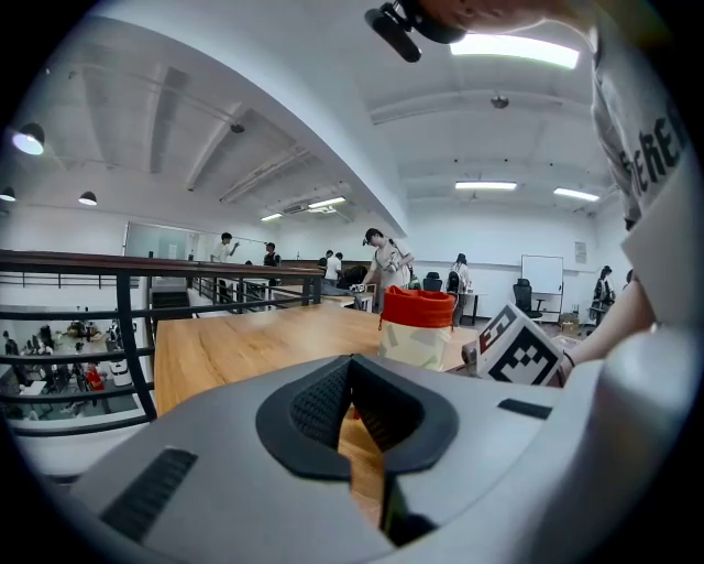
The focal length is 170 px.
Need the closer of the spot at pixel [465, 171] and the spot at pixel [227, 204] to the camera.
the spot at pixel [465, 171]
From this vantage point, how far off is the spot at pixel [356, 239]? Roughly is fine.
5.1 metres
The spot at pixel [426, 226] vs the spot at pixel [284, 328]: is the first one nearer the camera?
no
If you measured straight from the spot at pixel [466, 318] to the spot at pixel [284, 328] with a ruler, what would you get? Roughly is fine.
4.7 metres
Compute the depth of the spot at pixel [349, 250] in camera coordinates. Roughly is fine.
5.2 metres
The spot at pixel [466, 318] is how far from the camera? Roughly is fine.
3.8 metres
